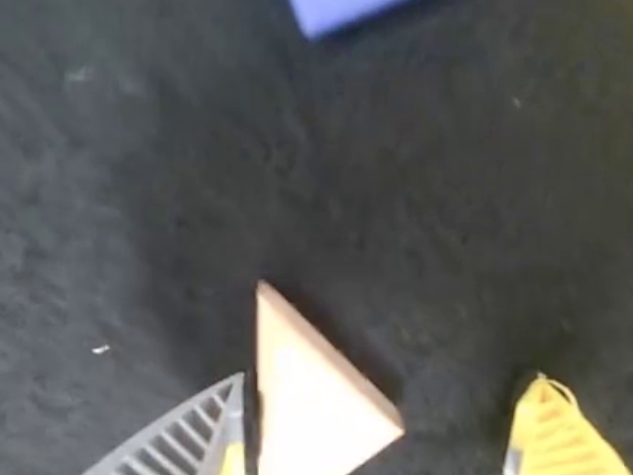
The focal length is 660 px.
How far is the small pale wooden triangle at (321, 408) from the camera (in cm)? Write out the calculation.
Actual size: about 2.3 cm
Edge pixels: (261, 409), (397, 408)
Apparent size = sqrt((397 - 261)^2 + (409 - 408)^2) = 136 px
Distance = focal length * actual size / apparent size = 660 * 2.3 / 136 = 11.2 cm
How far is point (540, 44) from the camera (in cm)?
9.5
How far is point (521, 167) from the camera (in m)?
0.10
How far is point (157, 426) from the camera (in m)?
0.10
